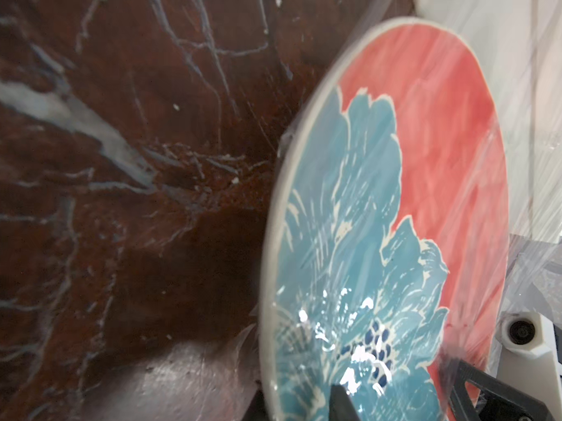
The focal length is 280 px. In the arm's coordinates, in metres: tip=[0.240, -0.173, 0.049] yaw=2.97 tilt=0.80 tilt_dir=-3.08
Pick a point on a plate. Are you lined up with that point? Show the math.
Plate: at (386, 251)
Going straight down, the gripper lands at: (240, 348)
Error right in the picture ≈ 0.067 m
Error up in the picture ≈ 0.033 m
Picture right, in the arm's axes = (cos(yaw), sin(yaw)) = (cos(2.97), sin(2.97)) = (-0.985, 0.171)
Picture up, in the arm's axes = (-sin(yaw), cos(yaw)) = (-0.171, -0.985)
Move = error right × picture right + error up × picture up = 0.067 × (-0.985, 0.171) + 0.033 × (-0.171, -0.985) = (-0.072, -0.021) m
Target = tip + move = (0.240, -0.173) + (-0.072, -0.021) = (0.168, -0.194) m
Distance to move = √((-0.072)² + (-0.021)²) = 0.075 m
Lined up (within 0.02 m)? 0.075 ≥ 0.02, so no
